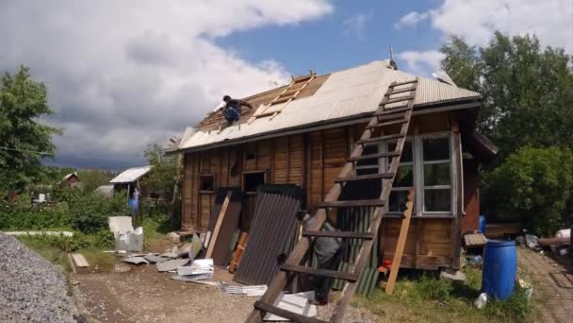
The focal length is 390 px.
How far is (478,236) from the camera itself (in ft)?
32.4

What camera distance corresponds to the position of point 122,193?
1656 centimetres

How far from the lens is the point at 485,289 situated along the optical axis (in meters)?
6.31

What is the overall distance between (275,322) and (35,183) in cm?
2253

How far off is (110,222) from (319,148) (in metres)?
8.55

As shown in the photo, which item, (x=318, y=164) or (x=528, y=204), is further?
(x=528, y=204)

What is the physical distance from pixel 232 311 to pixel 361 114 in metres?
4.28

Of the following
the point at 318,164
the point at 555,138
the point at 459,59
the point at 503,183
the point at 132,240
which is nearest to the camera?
the point at 318,164

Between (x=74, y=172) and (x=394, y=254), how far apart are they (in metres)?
54.3

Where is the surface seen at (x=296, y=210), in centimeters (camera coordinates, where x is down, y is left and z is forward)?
(103, -21, 826)

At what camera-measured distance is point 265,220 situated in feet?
28.7

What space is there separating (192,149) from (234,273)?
5.15m

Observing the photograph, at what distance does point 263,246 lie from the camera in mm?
8320

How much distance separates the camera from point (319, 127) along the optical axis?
845 cm

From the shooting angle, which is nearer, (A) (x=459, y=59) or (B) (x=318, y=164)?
(B) (x=318, y=164)

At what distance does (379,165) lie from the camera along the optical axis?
7.80m

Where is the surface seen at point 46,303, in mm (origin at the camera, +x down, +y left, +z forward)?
(2091, 3536, 5727)

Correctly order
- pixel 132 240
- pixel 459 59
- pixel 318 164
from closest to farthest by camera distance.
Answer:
pixel 318 164 → pixel 132 240 → pixel 459 59

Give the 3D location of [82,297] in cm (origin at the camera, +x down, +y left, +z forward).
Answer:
(243, 364, 693)

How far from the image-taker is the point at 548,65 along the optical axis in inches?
832

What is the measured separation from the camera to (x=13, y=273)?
22.6ft

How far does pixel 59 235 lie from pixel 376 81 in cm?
1052

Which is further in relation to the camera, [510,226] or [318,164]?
[510,226]
